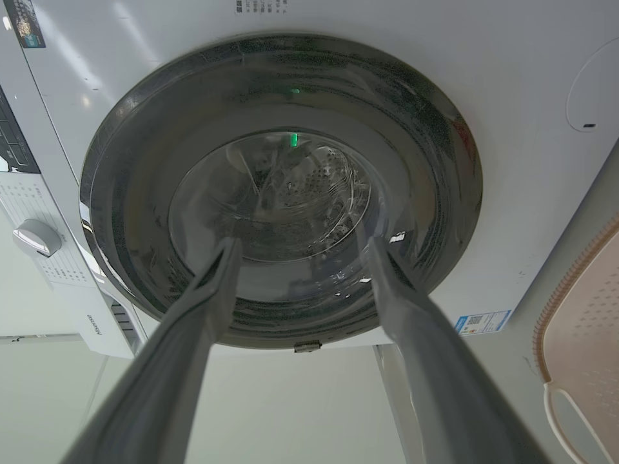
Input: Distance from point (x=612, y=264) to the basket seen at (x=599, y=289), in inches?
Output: 1.7in
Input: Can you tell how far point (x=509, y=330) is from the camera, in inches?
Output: 26.8in
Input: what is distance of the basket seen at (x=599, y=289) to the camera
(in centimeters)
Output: 37.7cm
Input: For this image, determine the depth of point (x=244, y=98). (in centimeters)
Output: 28.4cm
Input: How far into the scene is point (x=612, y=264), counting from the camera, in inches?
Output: 13.8in
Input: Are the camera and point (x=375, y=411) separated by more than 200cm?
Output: no
